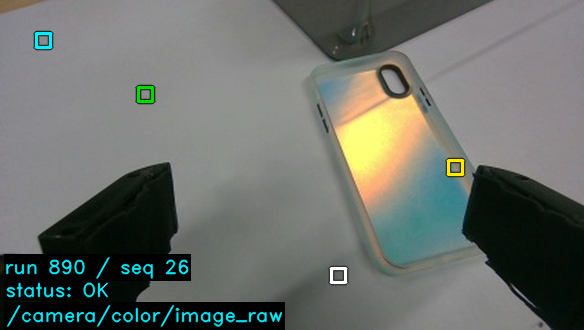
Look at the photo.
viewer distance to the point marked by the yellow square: 184 millimeters
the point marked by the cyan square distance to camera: 248 millimeters
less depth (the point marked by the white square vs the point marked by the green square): the point marked by the white square
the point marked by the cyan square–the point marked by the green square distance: 117 millimeters
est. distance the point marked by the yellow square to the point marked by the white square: 100 millimeters
